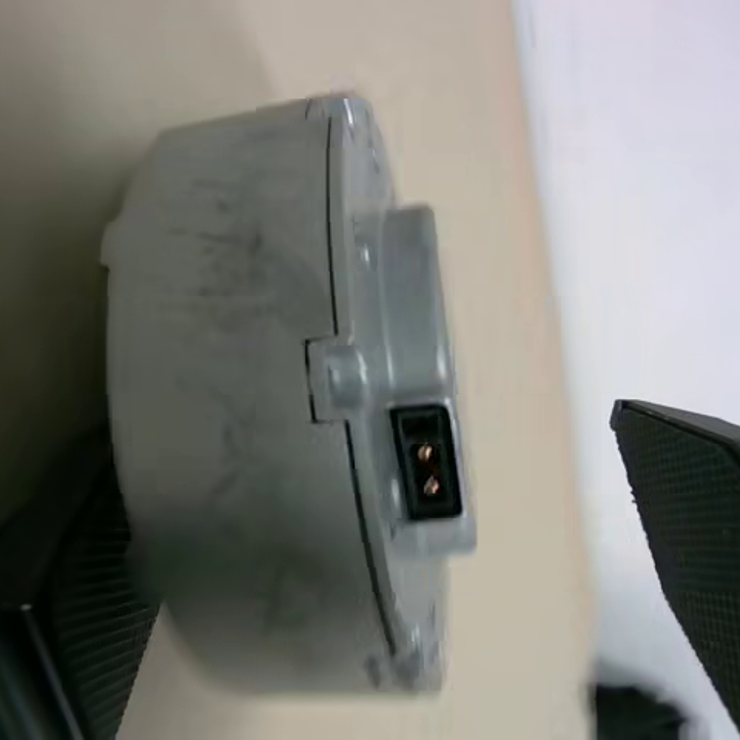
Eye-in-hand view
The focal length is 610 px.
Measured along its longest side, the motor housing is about 0.074 m.
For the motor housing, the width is 0.039 m.
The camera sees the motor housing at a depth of 0.063 m.
